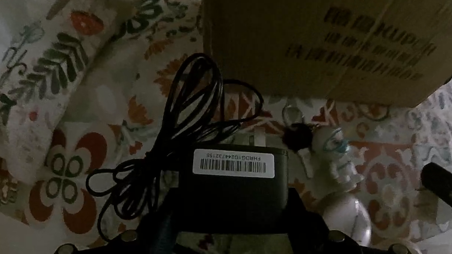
Input: What is the 3D position of the black adapter relative to the camera, given as x, y, z in centimeters with axes x right, y up, z backward?
Output: (0.1, -2.4, -10.1)
Input: What is the position of the floral tissue pouch in centimeters, measured from the camera along the axes x right, y up, z backward?
Output: (-15.1, 8.2, -13.4)
